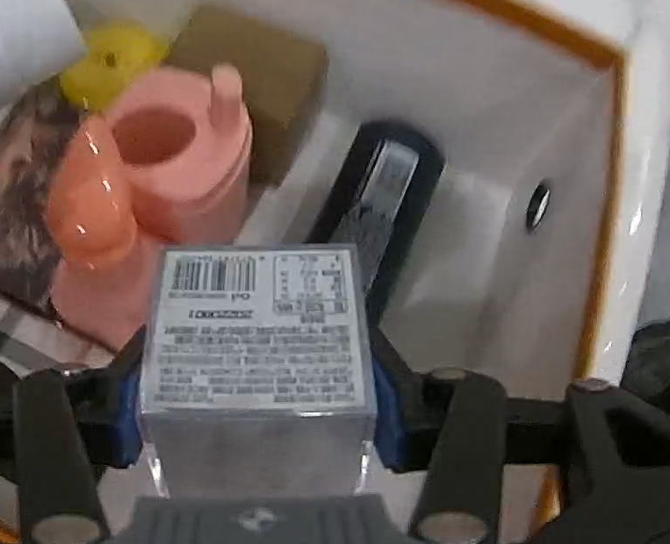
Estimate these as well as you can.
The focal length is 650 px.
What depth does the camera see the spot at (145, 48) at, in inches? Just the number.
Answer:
11.4
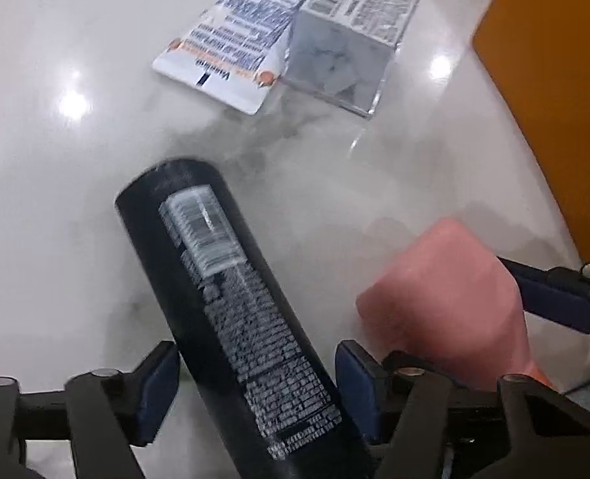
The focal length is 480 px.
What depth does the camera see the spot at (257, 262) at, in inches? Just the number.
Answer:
6.1
